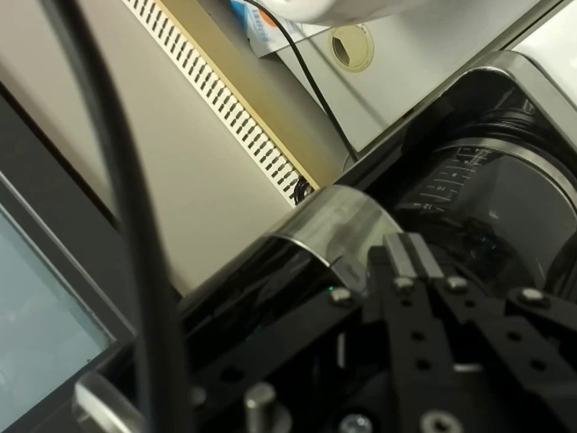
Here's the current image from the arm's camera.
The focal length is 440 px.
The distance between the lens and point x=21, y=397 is 52 cm.
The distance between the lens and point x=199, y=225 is 57 cm.
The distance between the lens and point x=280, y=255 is 18 cm.
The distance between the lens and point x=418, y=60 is 53 cm.
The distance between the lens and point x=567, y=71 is 31 cm.
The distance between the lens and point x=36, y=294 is 55 cm.
